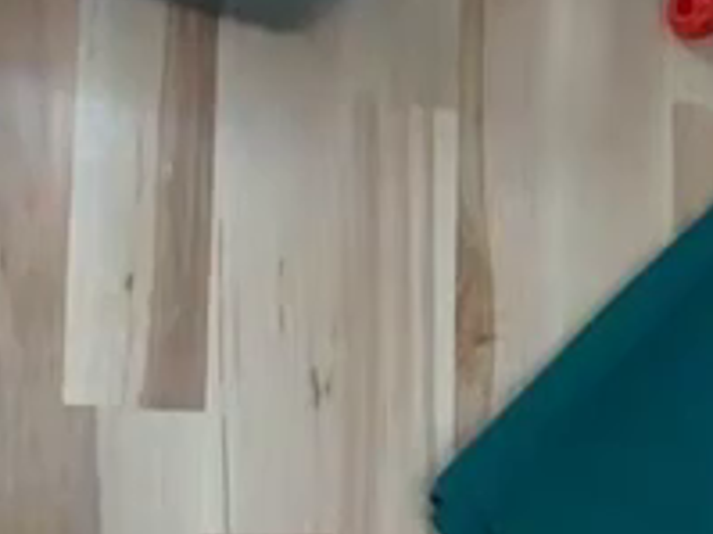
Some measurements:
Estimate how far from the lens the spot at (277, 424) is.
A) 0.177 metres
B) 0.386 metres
B)
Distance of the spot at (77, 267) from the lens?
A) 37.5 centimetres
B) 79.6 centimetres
A)
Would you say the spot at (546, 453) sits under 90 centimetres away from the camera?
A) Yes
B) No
A)
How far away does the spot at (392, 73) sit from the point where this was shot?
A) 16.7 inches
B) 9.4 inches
A)
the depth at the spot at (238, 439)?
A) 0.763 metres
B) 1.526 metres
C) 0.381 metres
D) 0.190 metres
C)
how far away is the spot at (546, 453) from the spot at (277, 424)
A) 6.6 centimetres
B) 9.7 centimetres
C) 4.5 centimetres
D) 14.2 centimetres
B)
